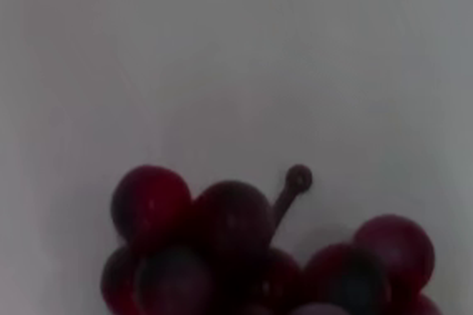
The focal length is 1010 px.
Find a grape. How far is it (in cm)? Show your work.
Position in the image: (150, 199)
Edge pixels: (119, 233), (177, 175)
Size in pixels = √((177 - 119)² + (233 - 175)²) = 82 px
Physical size ≈ 1.7 cm
Depth = focal length · physical size / size in pixels = 1010 · 1.7 / 82 = 20.9 cm
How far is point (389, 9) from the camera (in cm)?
25.2
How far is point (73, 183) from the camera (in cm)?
24.5
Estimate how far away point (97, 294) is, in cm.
23.8
